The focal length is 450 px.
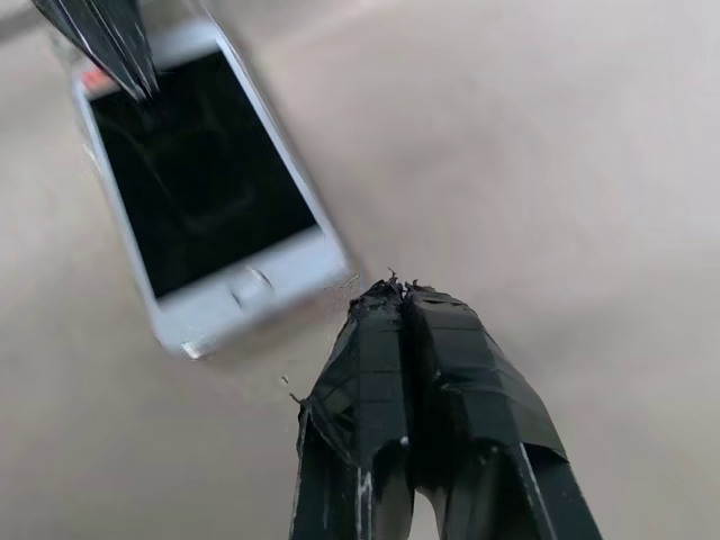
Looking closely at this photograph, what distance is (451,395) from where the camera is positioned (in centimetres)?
6.0

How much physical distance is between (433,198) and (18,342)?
0.14 metres

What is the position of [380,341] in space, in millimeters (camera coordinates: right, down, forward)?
(4, 12, 72)

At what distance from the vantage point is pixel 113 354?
5.24 inches

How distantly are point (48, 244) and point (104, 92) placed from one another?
0.189 feet

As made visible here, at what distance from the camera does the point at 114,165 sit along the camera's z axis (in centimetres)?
14.8

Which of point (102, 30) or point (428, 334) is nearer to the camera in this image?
point (428, 334)

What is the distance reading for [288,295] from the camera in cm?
13.5

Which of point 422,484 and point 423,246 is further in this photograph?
point 423,246

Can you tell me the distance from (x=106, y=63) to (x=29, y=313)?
3.29 inches

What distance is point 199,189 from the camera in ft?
0.47

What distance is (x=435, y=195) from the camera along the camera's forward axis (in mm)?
150

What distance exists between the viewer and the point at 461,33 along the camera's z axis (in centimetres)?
17.1

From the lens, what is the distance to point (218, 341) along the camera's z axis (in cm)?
13.1

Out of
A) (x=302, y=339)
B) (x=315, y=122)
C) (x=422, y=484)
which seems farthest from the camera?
(x=315, y=122)

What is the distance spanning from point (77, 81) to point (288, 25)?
0.08 meters

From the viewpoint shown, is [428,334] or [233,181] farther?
[233,181]

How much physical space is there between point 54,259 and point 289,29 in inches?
4.78

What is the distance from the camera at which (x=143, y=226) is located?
0.14m

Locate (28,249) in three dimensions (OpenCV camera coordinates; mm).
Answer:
(-108, -7, 145)

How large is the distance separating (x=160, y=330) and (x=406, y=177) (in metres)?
0.09

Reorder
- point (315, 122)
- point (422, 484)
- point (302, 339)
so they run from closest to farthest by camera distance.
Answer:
point (422, 484)
point (302, 339)
point (315, 122)

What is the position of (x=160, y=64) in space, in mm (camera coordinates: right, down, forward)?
(-72, -76, 163)
